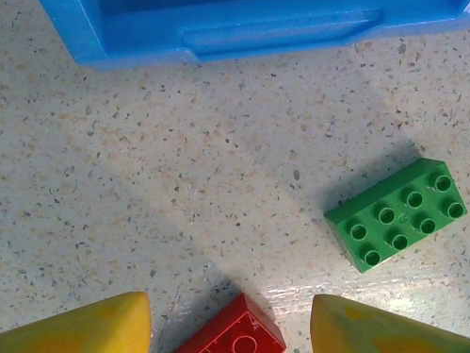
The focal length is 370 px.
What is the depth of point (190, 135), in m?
0.190
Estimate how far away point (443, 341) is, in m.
0.066
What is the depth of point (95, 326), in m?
0.071
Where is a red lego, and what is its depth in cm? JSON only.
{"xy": [240, 342], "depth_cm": 19.1}
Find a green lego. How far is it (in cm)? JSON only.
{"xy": [416, 202], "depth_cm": 18.3}
